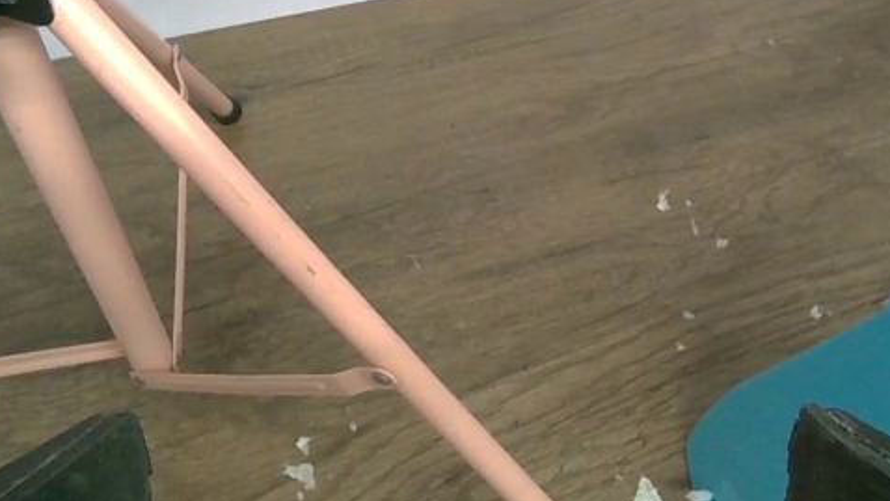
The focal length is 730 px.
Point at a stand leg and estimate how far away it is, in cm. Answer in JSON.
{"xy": [19, 79], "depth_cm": 20.5}
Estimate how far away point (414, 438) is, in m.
0.359
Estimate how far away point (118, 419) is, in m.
0.089
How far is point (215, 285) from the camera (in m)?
0.414
